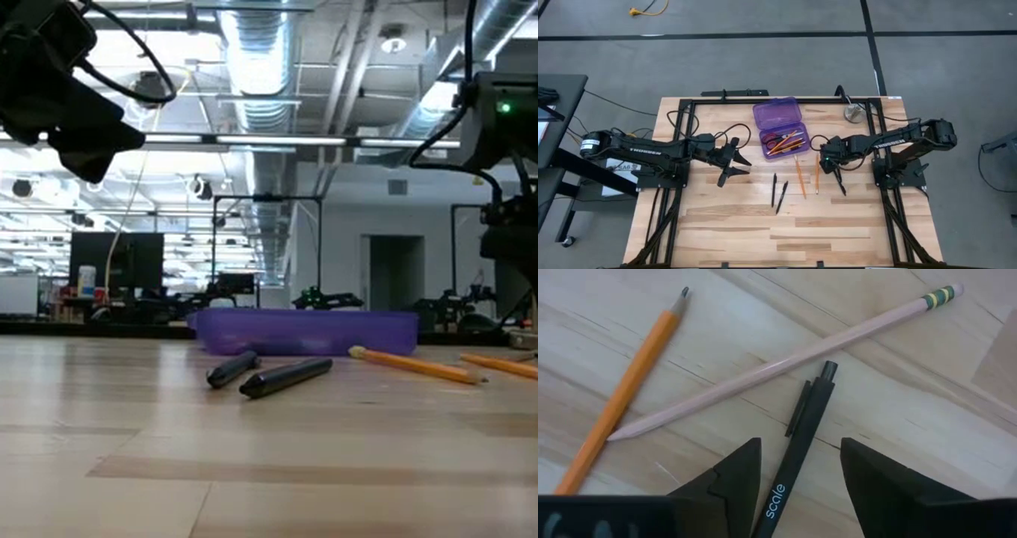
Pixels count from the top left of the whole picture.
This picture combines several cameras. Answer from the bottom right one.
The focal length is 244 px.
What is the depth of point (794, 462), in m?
0.119
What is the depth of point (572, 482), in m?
0.115
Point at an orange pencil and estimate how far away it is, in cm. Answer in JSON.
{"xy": [624, 396], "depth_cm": 11.1}
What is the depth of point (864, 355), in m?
0.122
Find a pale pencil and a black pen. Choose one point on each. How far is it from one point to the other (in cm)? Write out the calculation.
Pale pencil: at (785, 362), depth ≈ 11.8 cm
Black pen: at (796, 444), depth ≈ 11.9 cm
Offset across the image ≈ 4.1 cm
Depth offset = 11.9 − 11.8 = 0.1 cm
Distance = √(offset across the image² + depth offset²) = √(4.1² + 0.1²) = 4.1 cm
